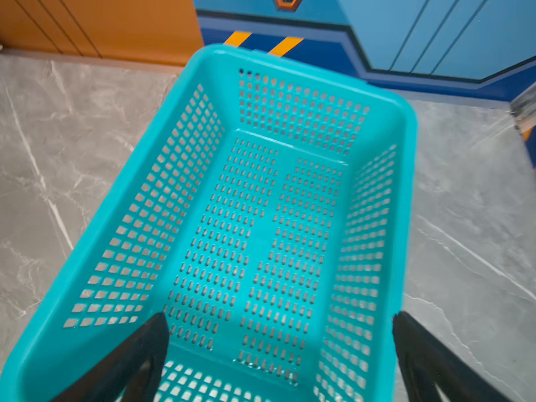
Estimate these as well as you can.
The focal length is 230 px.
Straight-line range from the fingertips to the teal basket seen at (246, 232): 21 cm.
